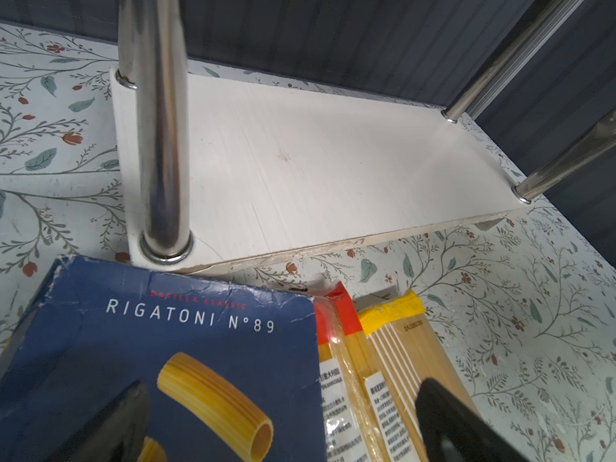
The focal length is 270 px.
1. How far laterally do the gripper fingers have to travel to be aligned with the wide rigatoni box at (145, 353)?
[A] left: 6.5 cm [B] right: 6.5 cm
[A]
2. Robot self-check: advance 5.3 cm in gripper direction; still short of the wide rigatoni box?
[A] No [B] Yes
[A]
